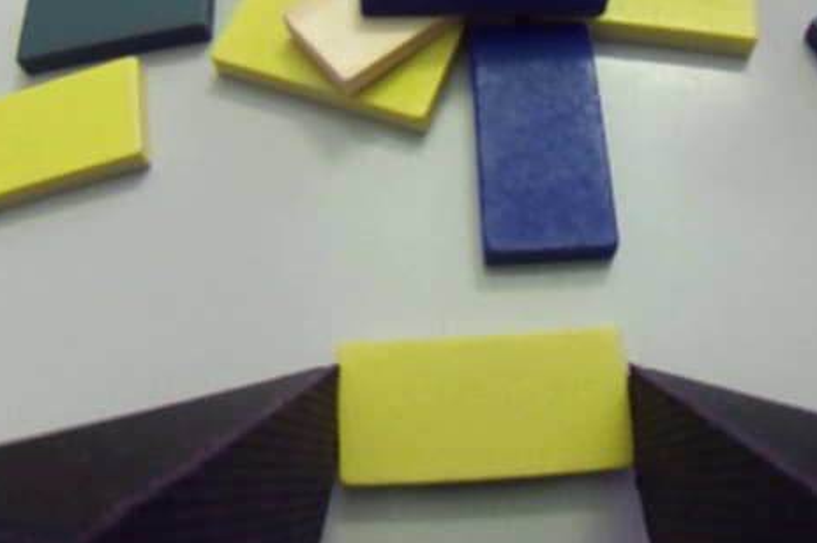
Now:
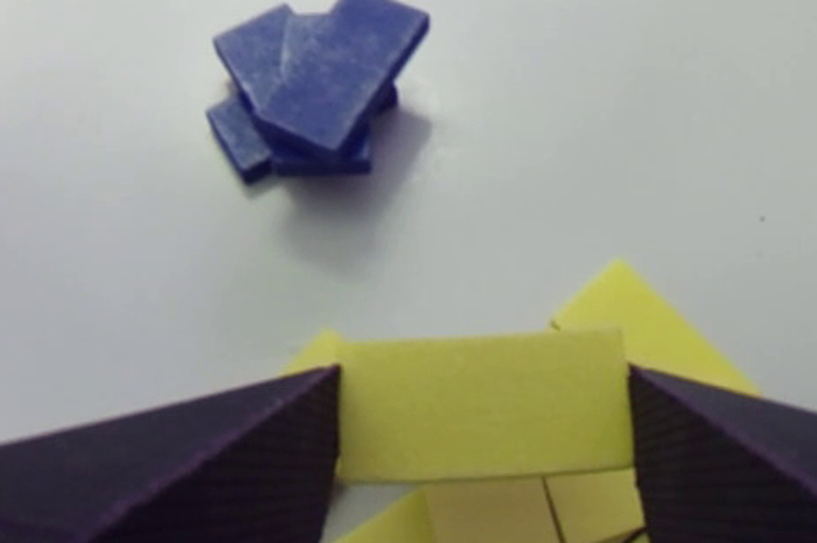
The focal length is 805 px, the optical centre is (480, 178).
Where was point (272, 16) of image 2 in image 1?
out of view
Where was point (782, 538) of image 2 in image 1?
on the gripper
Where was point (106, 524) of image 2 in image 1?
on the gripper
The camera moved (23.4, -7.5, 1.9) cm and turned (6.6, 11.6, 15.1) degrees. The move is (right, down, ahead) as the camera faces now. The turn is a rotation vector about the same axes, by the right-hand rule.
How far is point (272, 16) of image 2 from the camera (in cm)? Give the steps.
In image 1: out of view, so can't triangulate
Depth ≈ 19.0 cm
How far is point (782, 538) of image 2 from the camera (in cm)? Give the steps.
In image 1: it moves with the camera, so can't triangulate
Depth ≈ 7.0 cm
